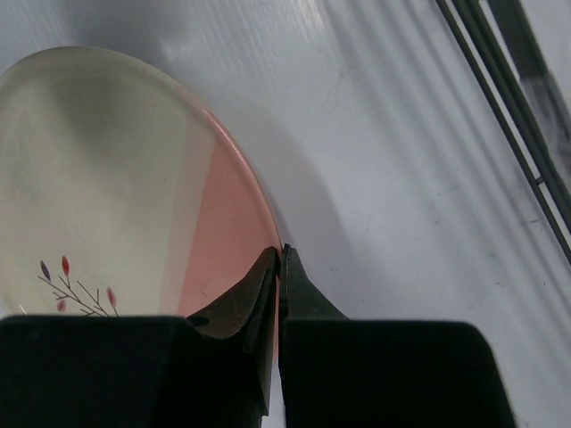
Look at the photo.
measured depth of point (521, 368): 24 cm
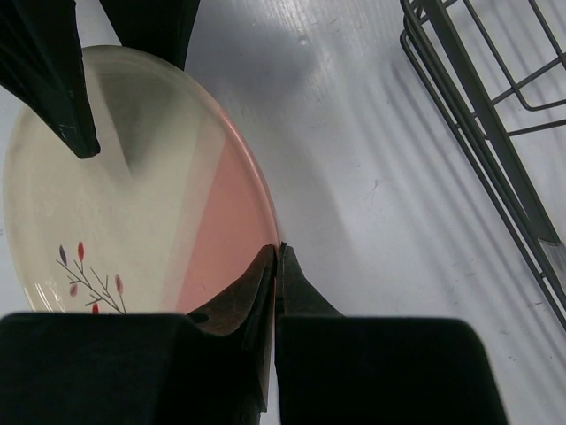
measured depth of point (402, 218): 24 cm
